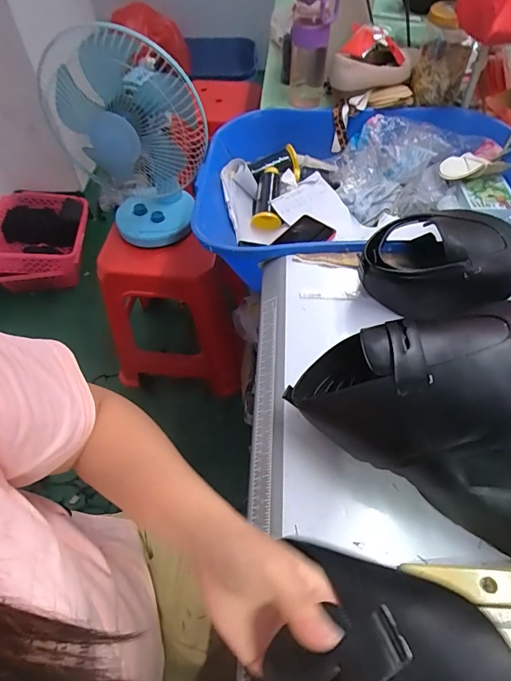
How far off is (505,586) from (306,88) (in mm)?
1048

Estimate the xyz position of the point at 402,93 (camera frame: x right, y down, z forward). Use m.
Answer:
(0.332, -0.559, 0.944)

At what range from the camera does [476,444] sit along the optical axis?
34.1cm

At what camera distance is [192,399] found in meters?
1.332

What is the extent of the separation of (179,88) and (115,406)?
0.634 meters

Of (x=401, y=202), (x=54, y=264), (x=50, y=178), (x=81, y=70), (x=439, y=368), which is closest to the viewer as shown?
(x=439, y=368)

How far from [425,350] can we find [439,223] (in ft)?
0.855

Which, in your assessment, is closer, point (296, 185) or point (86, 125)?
point (86, 125)

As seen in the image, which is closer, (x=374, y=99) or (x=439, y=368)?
(x=439, y=368)

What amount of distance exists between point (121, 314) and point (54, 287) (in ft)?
1.518

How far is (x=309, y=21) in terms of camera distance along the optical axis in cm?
89.3

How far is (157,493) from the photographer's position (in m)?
0.327

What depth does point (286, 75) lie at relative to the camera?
105.3cm

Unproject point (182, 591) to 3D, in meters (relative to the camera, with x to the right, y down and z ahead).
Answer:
(-0.084, 0.288, 0.481)

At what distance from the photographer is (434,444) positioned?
35.4 centimetres

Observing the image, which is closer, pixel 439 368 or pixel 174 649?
pixel 439 368

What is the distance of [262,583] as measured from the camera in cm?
24.5

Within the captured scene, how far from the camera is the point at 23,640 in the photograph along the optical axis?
22.0cm

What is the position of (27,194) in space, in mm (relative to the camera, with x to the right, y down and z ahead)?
(-815, -522, 1490)

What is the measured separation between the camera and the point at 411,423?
14.35 inches

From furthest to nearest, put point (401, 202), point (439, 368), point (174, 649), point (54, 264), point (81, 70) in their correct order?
point (54, 264), point (401, 202), point (81, 70), point (174, 649), point (439, 368)

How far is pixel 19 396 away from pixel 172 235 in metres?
0.835

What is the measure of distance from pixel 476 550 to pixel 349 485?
12.6 cm
